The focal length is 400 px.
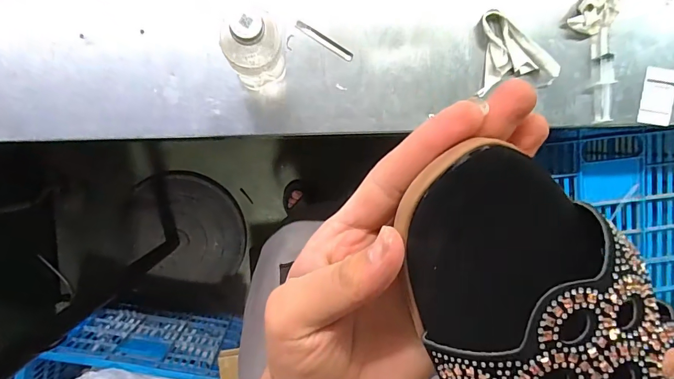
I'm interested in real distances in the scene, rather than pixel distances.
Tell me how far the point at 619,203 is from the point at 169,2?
31.51 inches

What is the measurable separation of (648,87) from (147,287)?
136.3cm

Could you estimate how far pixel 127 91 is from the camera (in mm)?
513

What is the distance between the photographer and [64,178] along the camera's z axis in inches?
46.90

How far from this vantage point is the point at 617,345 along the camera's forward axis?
0.137m

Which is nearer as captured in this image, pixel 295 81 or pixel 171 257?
pixel 295 81

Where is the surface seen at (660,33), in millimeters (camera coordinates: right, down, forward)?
(470, -226, 574)

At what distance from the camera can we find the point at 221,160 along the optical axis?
1265 millimetres

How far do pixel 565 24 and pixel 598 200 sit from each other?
0.324 meters

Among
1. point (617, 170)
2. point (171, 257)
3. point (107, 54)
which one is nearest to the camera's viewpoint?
point (107, 54)

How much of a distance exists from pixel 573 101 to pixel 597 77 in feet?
0.159

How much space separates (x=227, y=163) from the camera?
1.274 m

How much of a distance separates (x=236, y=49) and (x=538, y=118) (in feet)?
1.071

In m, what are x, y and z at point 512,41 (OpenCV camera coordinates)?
(0.244, -0.205, 0.549)

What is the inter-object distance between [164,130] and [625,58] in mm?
660

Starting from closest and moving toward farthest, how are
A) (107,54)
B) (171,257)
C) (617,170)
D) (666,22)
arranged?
1. (107,54)
2. (666,22)
3. (617,170)
4. (171,257)

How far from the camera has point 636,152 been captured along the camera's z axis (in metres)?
0.707

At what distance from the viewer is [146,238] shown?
127.7 cm

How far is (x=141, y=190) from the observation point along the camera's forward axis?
1248mm

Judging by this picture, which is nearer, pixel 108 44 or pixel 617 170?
pixel 108 44

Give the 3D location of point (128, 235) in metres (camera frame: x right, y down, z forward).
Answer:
(-0.675, 0.148, 1.280)

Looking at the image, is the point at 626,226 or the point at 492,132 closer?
the point at 492,132

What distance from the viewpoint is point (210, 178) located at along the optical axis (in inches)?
50.00
